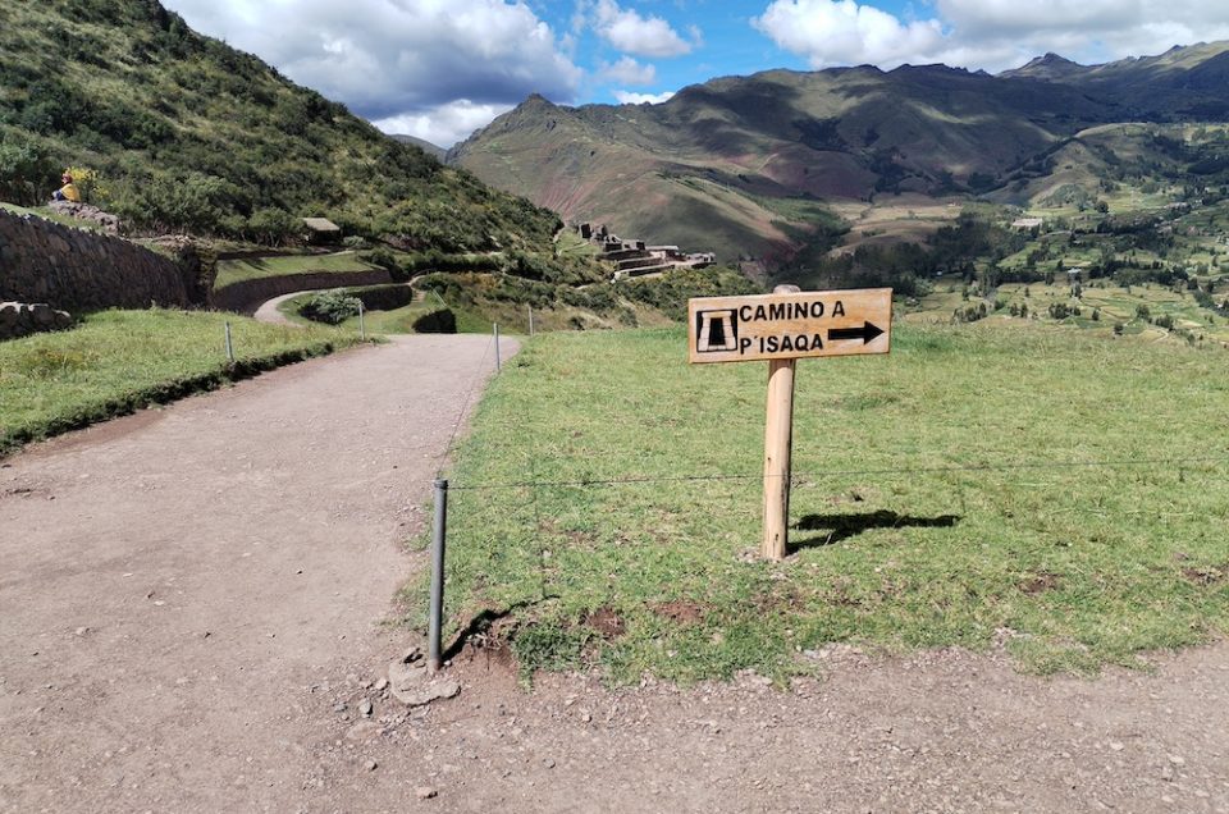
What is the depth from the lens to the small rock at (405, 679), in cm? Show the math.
Edge pixels: (388, 675), (427, 675)
Physical size across the line of sight ≈ 29.0 cm
Size in the image = 427 - 388 = 39 px
Focal length ≈ 700 px
Depth = focal length · physical size / size in the image = 700 · 29.0 / 39 = 520.5 cm
